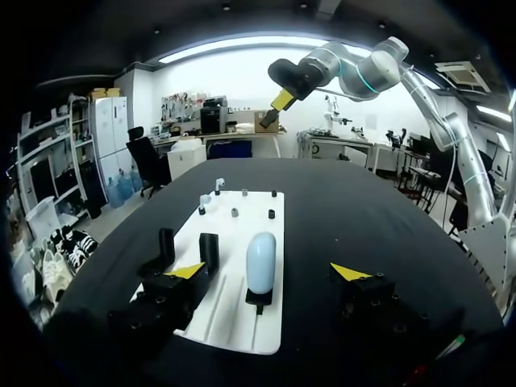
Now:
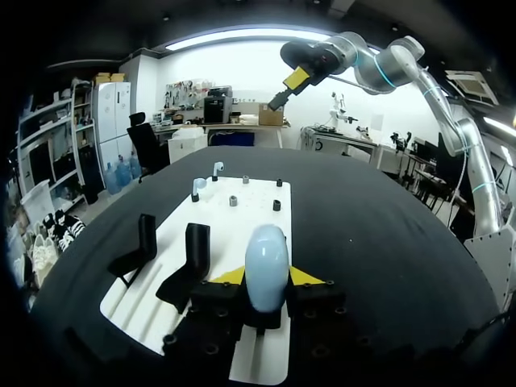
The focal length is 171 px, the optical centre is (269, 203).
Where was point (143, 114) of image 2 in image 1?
[141, 128]
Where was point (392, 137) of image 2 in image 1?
[387, 135]
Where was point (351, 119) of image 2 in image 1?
[345, 121]
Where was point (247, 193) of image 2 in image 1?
[246, 205]
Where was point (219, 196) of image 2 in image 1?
[222, 208]
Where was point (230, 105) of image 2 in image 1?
[225, 114]
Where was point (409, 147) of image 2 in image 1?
[405, 144]
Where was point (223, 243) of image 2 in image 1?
[229, 247]
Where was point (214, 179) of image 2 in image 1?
[217, 193]
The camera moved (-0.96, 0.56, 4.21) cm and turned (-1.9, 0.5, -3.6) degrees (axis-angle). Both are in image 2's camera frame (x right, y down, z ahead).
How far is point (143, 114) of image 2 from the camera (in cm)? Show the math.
Match in image 1: (141, 128)
Lens distortion: too large to triangulate
Depth: about 145.8 cm
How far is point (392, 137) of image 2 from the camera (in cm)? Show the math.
Match in image 1: (387, 135)
Lens distortion: too large to triangulate
Depth: about 227.7 cm
